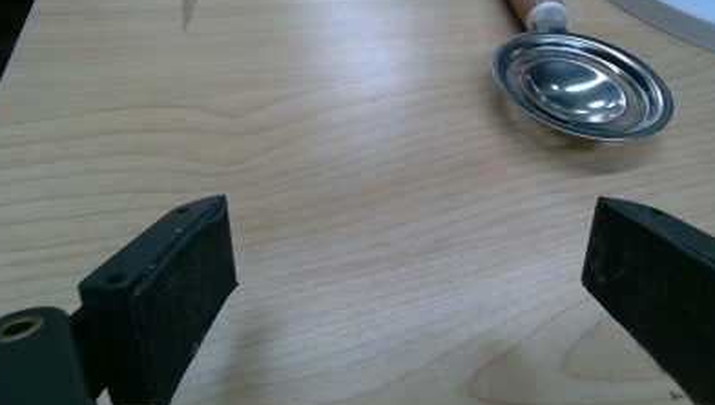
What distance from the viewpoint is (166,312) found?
0.067 metres

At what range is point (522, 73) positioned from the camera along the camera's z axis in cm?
16.9

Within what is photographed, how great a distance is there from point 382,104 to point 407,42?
0.049 meters

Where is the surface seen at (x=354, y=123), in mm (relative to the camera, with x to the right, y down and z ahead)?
(-1, -32, 162)

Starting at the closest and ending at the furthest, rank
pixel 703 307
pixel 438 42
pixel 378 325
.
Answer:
pixel 703 307 → pixel 378 325 → pixel 438 42

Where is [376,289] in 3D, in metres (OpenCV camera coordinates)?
(0.006, 0.026, 0.120)

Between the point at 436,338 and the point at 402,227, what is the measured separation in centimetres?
3.8

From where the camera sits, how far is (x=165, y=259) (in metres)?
0.068

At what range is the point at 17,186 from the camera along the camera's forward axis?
0.138 meters

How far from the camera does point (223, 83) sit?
6.84 inches

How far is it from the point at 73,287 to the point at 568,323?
0.147 metres

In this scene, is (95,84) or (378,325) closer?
(378,325)

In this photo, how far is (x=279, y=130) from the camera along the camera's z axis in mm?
158

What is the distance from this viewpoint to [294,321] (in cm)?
11.4

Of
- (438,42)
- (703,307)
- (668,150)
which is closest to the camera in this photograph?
(703,307)

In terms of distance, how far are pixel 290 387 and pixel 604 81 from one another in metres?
0.171

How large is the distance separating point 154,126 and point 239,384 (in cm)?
10.6

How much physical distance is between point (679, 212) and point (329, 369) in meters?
0.138

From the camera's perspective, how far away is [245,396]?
0.102 m

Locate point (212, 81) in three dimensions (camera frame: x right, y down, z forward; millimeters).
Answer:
(-63, -53, 174)

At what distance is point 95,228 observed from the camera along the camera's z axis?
0.130 meters

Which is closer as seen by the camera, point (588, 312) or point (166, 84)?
point (588, 312)

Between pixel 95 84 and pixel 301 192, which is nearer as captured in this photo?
pixel 301 192
